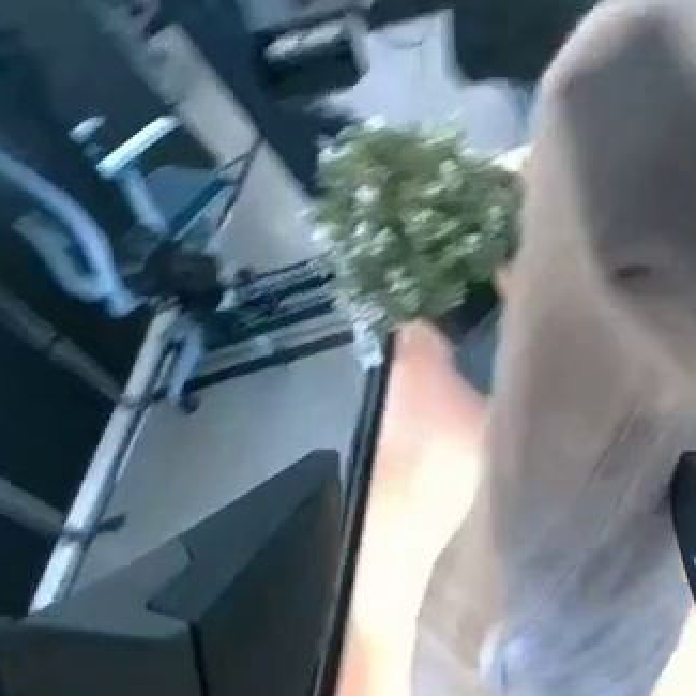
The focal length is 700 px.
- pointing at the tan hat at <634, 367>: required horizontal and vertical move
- Right: 20 millimeters; up: 20 millimeters.
